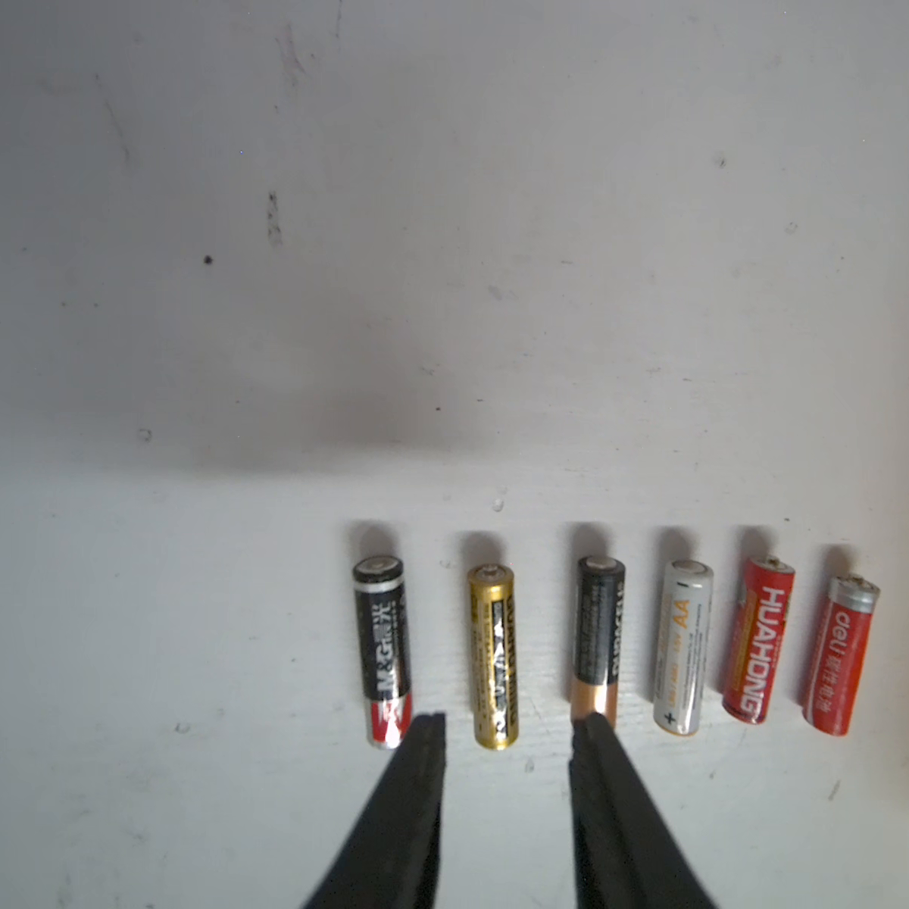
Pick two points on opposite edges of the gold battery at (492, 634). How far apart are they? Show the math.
Real size: about 5.0 cm
Endpoints: (490, 563), (497, 749)
Apparent size = sqrt((497 - 490)^2 + (749 - 563)^2) = 186 px
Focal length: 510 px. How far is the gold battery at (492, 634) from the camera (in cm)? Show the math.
Depth = focal length * real size / apparent size = 510 * 5.0 / 186 = 13.7 cm
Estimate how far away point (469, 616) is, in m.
0.15
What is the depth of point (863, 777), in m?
0.19
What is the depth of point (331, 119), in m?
0.12
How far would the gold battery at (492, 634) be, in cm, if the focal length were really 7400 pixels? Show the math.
Depth = focal length * real size / apparent size = 7400 * 5.0 / 186 = 198.9 cm
